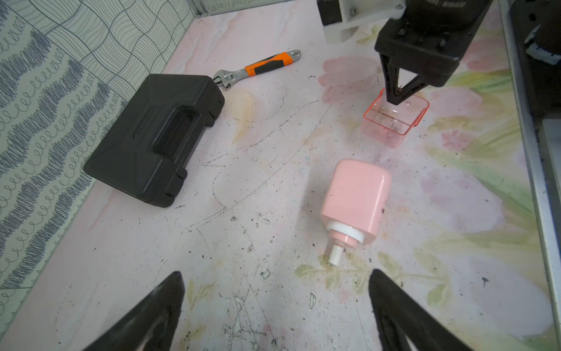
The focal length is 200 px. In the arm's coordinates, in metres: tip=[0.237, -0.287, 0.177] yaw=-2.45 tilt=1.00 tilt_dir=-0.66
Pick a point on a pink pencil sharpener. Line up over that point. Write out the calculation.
Pink pencil sharpener: at (386, 128)
Where the gripper would land: (321, 282)
Error right in the image ≈ 0.113 m
Error up in the image ≈ 0.183 m
Image right, in the arm's axes = (cos(yaw), sin(yaw)) = (cos(-2.45), sin(-2.45)) = (-0.770, -0.638)
Image up, in the arm's axes = (-sin(yaw), cos(yaw)) = (0.638, -0.770)
Move = error right · image right + error up · image up = 0.113 · (-0.770, -0.638) + 0.183 · (0.638, -0.770) = (0.030, -0.213) m
Target = tip + move = (0.237, -0.287) + (0.030, -0.213) = (0.267, -0.500) m
Length of the move = √(0.030² + (-0.213)²) = 0.215 m
Already lined up (within 0.02 m)? 0.215 ≥ 0.02, so no
